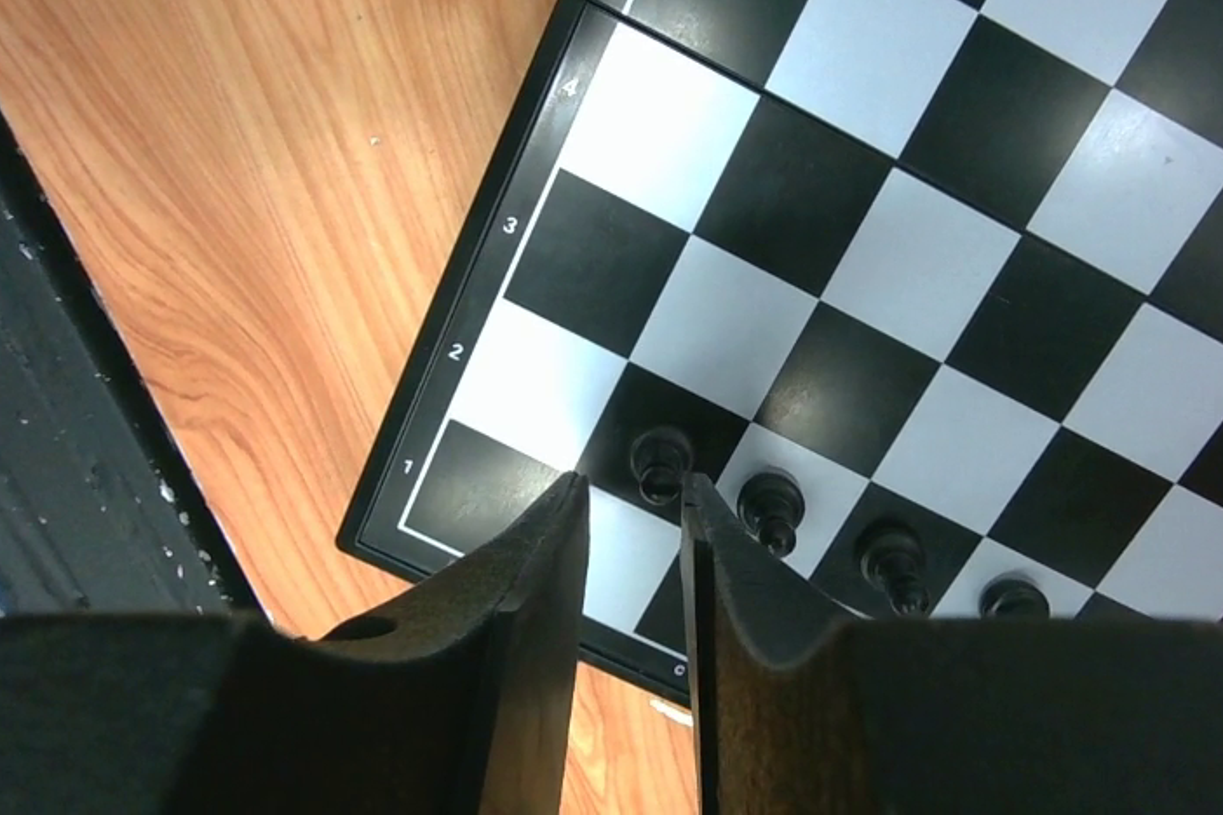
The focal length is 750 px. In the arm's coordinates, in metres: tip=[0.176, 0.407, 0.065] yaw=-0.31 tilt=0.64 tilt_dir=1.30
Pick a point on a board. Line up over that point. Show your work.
Board: pixel (955, 239)
Spot straight below the gripper: (641, 453)
Offset right in the image ≈ 0.067 m
Offset up in the image ≈ 0.049 m
Image right, in the arm's axes = (cos(yaw), sin(yaw)) = (cos(-0.31), sin(-0.31)) = (0.952, -0.305)
Image up, in the arm's axes = (-sin(yaw), cos(yaw)) = (0.305, 0.952)
Move = offset right · image right + offset up · image up = 0.067 · (0.952, -0.305) + 0.049 · (0.305, 0.952) = (0.079, 0.026) m
Goal = tip + move = (0.176, 0.407) + (0.079, 0.026) = (0.255, 0.433) m
Distance to move = √(0.079² + 0.026²) = 0.083 m
Lined up to begin with (within 0.02 m)? 0.083 ≥ 0.02, so no
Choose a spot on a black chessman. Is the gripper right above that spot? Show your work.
Black chessman: pixel (770, 500)
Spot straight below the gripper: (641, 453)
Offset right in the image ≈ 0.029 m
Offset up in the image ≈ -0.010 m
Image right, in the arm's axes = (cos(yaw), sin(yaw)) = (cos(-0.31), sin(-0.31)) = (0.952, -0.305)
Image up, in the arm's axes = (-sin(yaw), cos(yaw)) = (0.305, 0.952)
Move = offset right · image right + offset up · image up = 0.029 · (0.952, -0.305) + (-0.010) · (0.305, 0.952) = (0.025, -0.018) m
Goal = tip + move = (0.176, 0.407) + (0.025, -0.018) = (0.201, 0.389) m
Distance to move = √(0.025² + (-0.018)²) = 0.031 m
Lined up (within 0.02 m)? 0.031 ≥ 0.02, so no
